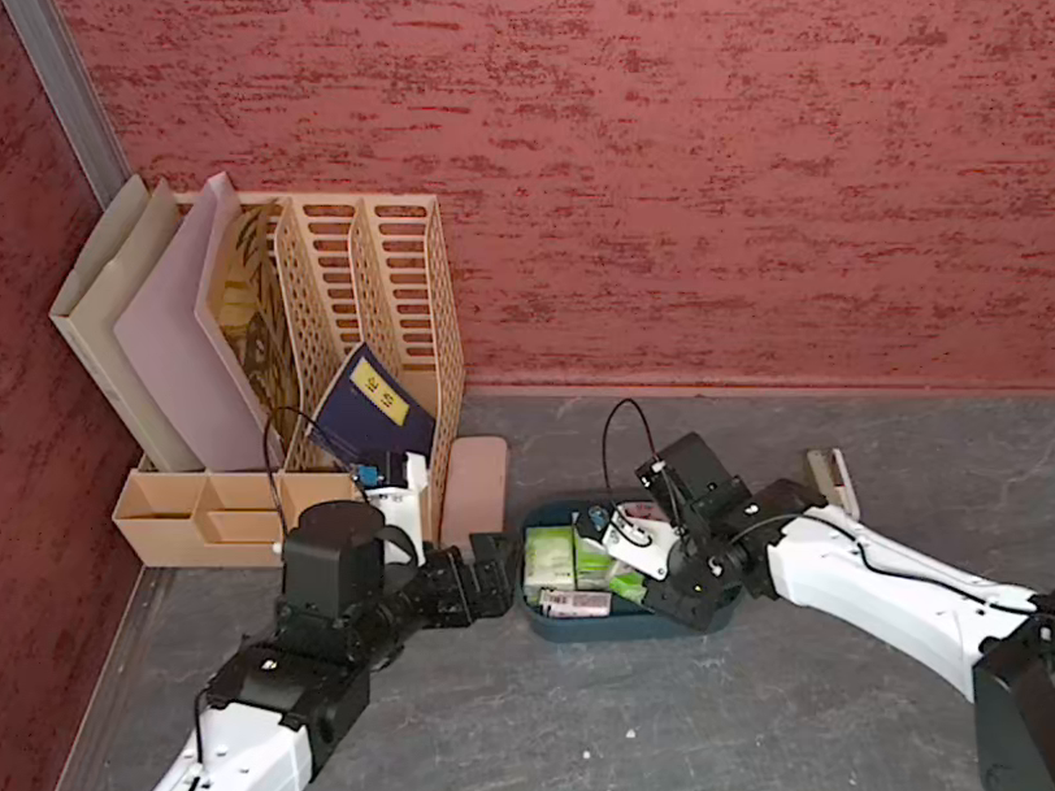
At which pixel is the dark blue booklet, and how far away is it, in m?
(367, 414), 1.068 m
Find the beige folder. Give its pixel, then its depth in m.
(104, 283), 0.904 m
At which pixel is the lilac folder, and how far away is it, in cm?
(163, 329), 92.0 cm
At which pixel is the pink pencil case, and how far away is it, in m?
(476, 499), 1.097 m
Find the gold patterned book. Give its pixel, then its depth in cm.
(246, 311), 101.8 cm
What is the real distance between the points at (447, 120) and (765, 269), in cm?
40.2
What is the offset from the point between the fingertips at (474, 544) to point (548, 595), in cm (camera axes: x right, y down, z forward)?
5.4, 6.3, 14.7
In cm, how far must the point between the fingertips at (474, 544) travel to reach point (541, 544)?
17.7
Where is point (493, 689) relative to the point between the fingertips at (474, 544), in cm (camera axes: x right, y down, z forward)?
-0.2, 15.8, 13.8
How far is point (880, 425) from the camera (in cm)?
120.7
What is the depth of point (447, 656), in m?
0.99
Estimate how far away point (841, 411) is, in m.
1.23
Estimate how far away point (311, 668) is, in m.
0.60
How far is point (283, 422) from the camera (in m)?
1.08
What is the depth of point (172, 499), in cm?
102.8
